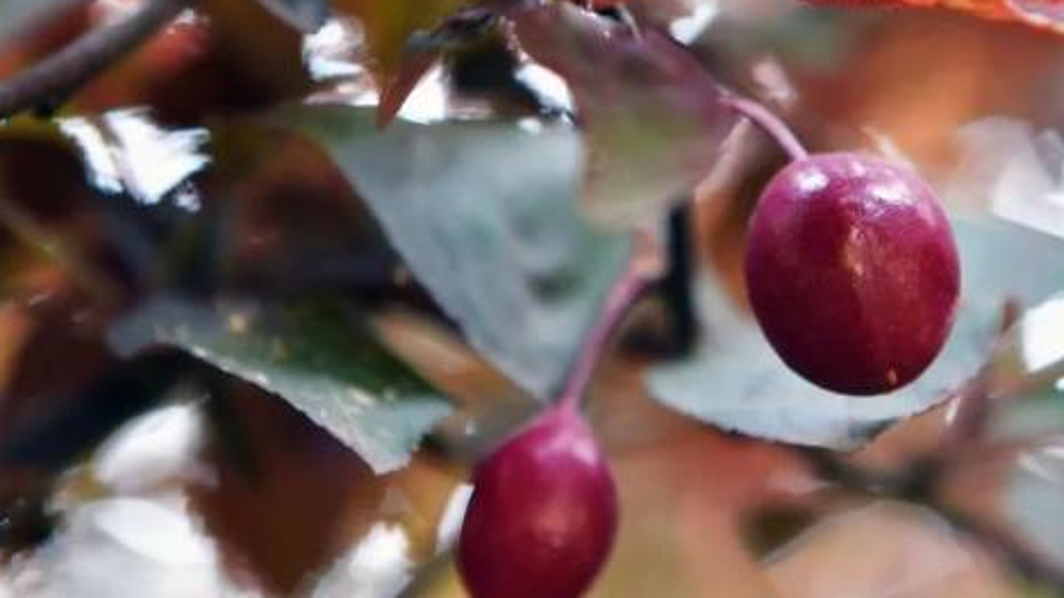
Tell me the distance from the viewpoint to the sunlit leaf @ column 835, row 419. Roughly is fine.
The sunlit leaf @ column 835, row 419 sits about 23cm away.

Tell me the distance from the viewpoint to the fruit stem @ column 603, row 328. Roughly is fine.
The fruit stem @ column 603, row 328 sits about 26cm away.

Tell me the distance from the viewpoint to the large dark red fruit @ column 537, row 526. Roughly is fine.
The large dark red fruit @ column 537, row 526 sits about 22cm away.

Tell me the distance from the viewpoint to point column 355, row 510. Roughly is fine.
Point column 355, row 510 sits about 29cm away.

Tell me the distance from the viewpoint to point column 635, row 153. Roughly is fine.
Point column 635, row 153 sits about 20cm away.

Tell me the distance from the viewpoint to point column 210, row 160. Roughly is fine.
Point column 210, row 160 sits about 26cm away.

